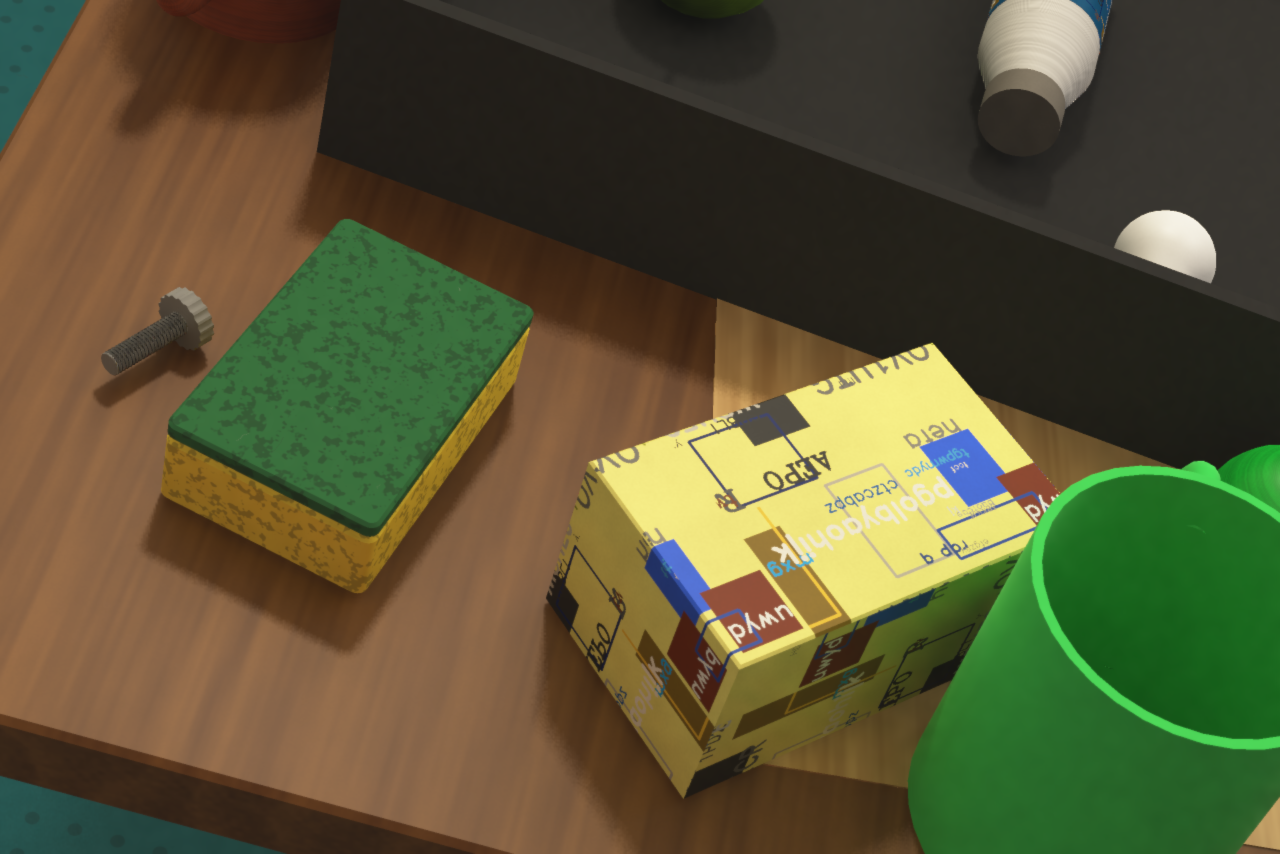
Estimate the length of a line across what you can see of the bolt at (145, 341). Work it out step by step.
Actual span ≈ 3.6 cm
Opposite edges: (104, 367), (206, 306)
Span in pixels = √((206 − 104)² + (367 − 306)²) = 119 px
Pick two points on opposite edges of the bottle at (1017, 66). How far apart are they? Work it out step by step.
Actual span ≈ 4.2 cm
Opposite edges: (978, 56), (1089, 84)
Span in pixels = √((1089 − 978)² + (84 − 56)²) = 114 px
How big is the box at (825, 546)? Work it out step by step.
Actual span ≈ 14.1 cm
Opposite edges: (584, 653), (1028, 457)
Span in pixels = √((1028 − 584)² + (653 − 457)²) = 485 px
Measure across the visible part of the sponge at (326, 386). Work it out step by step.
Actual span ≈ 7.3 cm
Opposite edges: (246, 329), (448, 473)
Span in pixels = √((448 − 246)² + (473 − 329)²) = 248 px
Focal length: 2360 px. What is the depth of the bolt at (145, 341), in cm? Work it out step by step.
Depth = focal length × actual span ÷ span in pixels = 2360 × 3.6 ÷ 119 = 71.4 cm
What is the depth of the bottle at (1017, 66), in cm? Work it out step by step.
Depth = focal length × actual span ÷ span in pixels = 2360 × 4.2 ÷ 114 = 86.9 cm
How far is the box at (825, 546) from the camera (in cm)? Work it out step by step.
Depth = focal length × actual span ÷ span in pixels = 2360 × 14.1 ÷ 485 = 68.6 cm
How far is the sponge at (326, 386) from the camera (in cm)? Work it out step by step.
Depth = focal length × actual span ÷ span in pixels = 2360 × 7.3 ÷ 248 = 69.5 cm
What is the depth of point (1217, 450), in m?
0.79
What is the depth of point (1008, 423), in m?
0.79
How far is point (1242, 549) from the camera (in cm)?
65.0
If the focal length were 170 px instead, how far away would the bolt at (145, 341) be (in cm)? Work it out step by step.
Depth = focal length × actual span ÷ span in pixels = 170 × 3.6 ÷ 119 = 5.1 cm
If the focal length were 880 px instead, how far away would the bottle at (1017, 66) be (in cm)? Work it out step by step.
Depth = focal length × actual span ÷ span in pixels = 880 × 4.2 ÷ 114 = 32.4 cm
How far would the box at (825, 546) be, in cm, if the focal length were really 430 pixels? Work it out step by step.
Depth = focal length × actual span ÷ span in pixels = 430 × 14.1 ÷ 485 = 12.5 cm
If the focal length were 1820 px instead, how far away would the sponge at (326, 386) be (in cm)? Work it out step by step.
Depth = focal length × actual span ÷ span in pixels = 1820 × 7.3 ÷ 248 = 53.6 cm
